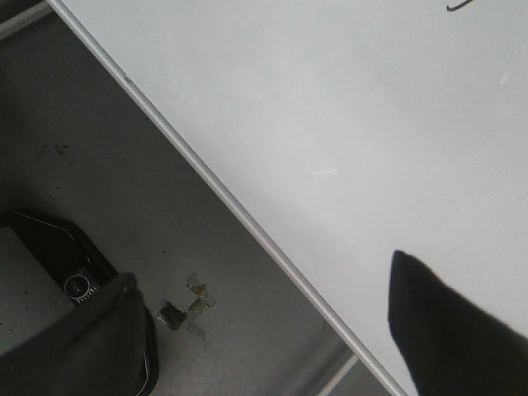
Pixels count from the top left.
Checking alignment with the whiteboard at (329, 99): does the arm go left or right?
right
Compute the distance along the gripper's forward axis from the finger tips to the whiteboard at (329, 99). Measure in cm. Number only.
25.7
